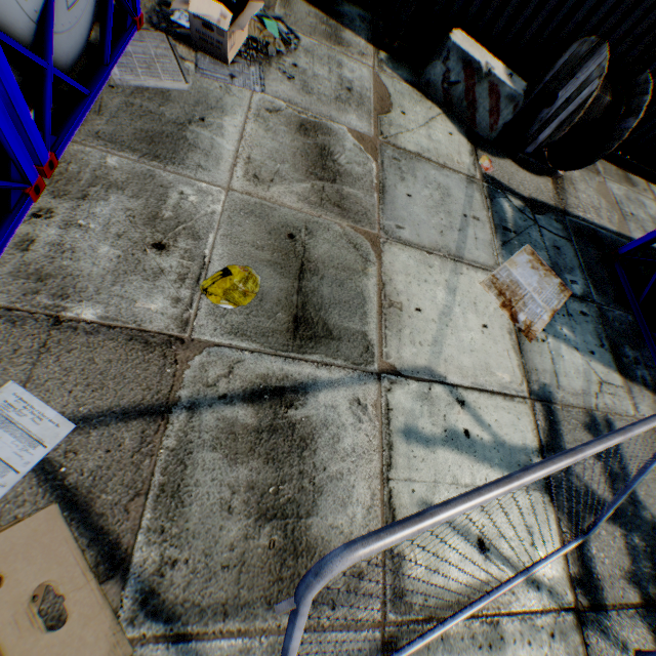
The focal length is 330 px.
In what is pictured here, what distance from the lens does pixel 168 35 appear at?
4469 millimetres

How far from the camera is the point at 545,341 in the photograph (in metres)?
4.64

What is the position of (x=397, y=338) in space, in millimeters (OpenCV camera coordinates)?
(790, 123, 3746)

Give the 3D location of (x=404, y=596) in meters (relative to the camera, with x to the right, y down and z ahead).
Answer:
(0.63, 2.21, 2.71)

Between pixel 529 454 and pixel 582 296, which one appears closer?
pixel 529 454

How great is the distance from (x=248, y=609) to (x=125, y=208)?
3592 millimetres

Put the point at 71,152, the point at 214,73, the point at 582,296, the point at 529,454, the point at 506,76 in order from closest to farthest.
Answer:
the point at 71,152 < the point at 529,454 < the point at 214,73 < the point at 582,296 < the point at 506,76

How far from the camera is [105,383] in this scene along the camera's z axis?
2.57 metres

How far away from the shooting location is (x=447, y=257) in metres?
4.62

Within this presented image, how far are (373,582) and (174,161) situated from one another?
15.0ft

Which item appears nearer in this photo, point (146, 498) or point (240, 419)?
point (146, 498)

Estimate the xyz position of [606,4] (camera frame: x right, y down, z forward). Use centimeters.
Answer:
(484, -562, 570)

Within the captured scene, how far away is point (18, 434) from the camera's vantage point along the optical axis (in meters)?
2.28

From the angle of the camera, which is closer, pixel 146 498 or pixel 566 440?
pixel 146 498

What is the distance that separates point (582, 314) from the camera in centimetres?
523

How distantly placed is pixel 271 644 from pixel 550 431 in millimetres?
3674

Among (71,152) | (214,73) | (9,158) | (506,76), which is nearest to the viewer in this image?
(9,158)

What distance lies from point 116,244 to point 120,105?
6.26 ft

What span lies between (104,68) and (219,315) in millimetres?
3268

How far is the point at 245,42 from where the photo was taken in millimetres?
5012

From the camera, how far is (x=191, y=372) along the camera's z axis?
2.83 m

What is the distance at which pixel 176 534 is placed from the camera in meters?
2.35

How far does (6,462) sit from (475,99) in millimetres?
8086
